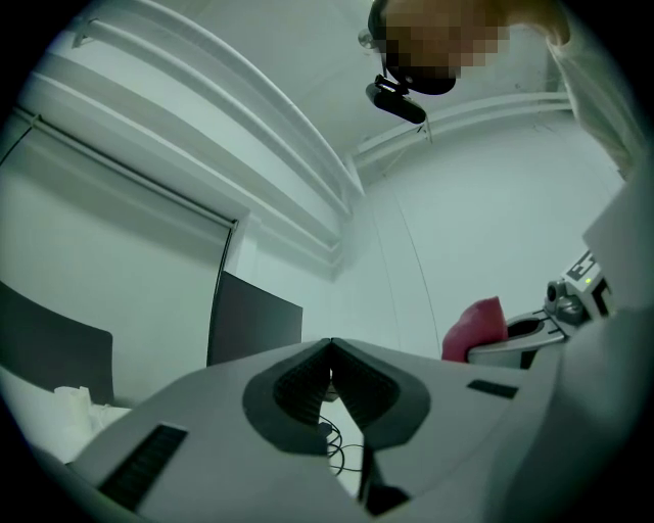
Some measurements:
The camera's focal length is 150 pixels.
In three-dimensional space, how far apart are the spot at pixel x=186, y=292 and the monitor near x=253, y=321? [cm] Digits only. Answer: 57.2
Can you tell how far the monitor near x=253, y=321 is from the camera? [cm] Digits only. Answer: 40.3
What is the distance between the camera and the spot at pixel x=248, y=220? [cm] Digits only. Answer: 84.9
what's the real distance the spot at pixel x=293, y=221 to the spot at pixel x=253, y=145
[cm] Digits only. Answer: 64.6
how far is it the spot at pixel x=442, y=171 to the spot at pixel x=208, y=250
[cm] Digits only. Answer: 206.2
